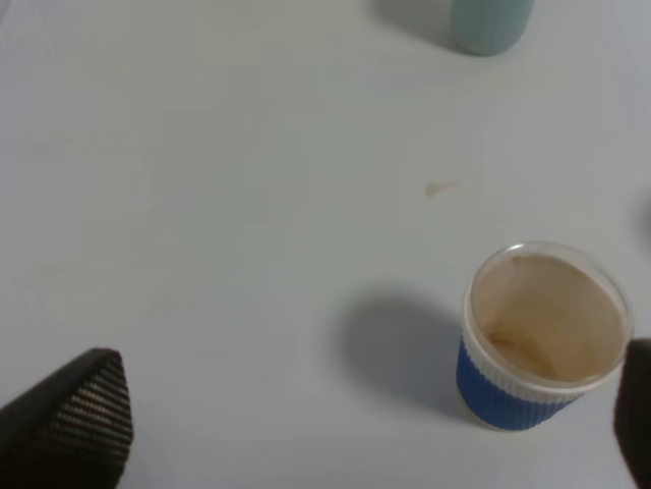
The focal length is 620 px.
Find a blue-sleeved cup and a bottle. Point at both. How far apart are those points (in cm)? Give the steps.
Blue-sleeved cup: at (547, 323), depth ~ 31.7 cm
Bottle: at (486, 25), depth ~ 46.5 cm
Gap across the image ~ 20.2 cm
Depth gap = 46.5 - 31.7 = 14.8 cm
Distance = sqrt(gap across the image**2 + depth gap**2) = sqrt(20.2**2 + 14.8**2) = 25.0 cm
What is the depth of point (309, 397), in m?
0.339
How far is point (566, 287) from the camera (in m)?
0.295
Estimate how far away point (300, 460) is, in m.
0.319
